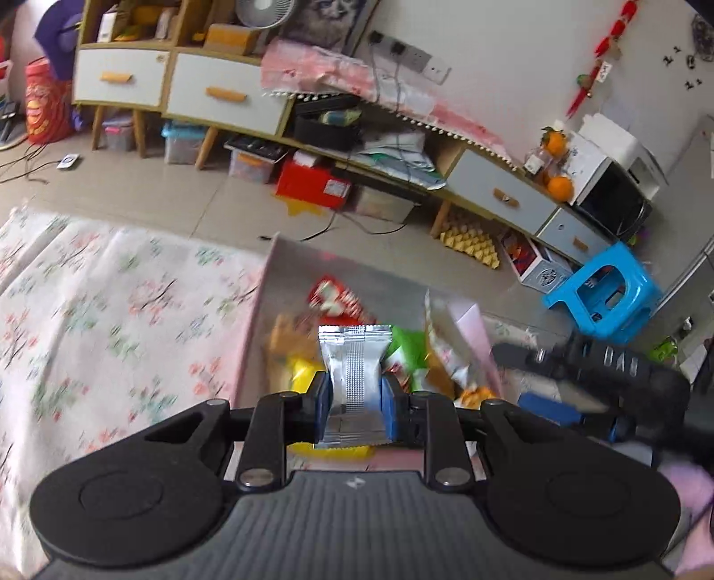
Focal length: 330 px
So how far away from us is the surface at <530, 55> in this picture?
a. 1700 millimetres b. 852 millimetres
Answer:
b
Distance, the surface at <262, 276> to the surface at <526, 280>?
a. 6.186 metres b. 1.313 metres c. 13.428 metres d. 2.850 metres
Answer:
b
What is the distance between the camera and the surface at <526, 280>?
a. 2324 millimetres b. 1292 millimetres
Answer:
b
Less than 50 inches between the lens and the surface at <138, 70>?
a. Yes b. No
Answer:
a
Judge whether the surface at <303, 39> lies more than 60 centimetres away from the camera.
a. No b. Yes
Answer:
b
